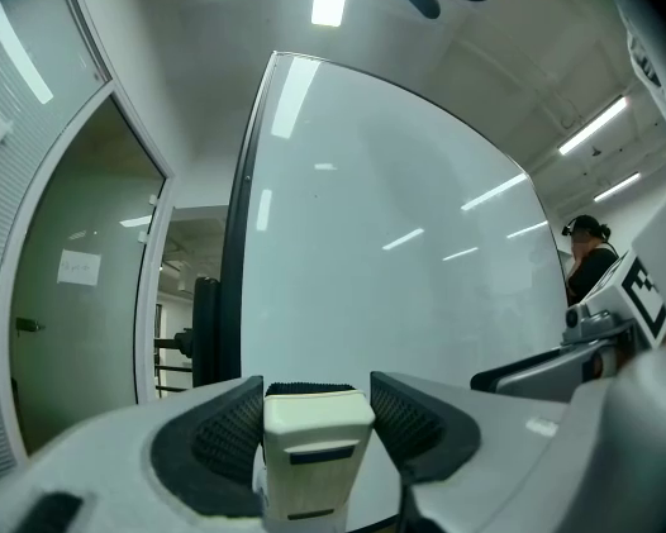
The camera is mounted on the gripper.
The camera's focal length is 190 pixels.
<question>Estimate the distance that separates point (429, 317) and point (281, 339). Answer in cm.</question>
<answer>approximately 17.4 centimetres</answer>
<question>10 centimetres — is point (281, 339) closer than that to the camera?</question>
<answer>no</answer>
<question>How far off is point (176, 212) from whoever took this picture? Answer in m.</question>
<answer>approximately 1.370 metres</answer>
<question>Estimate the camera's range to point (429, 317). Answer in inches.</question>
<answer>approximately 8.5 inches</answer>
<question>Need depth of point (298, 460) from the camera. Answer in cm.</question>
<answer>approximately 5.3 centimetres</answer>
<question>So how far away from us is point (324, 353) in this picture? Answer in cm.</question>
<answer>approximately 16.4 centimetres</answer>
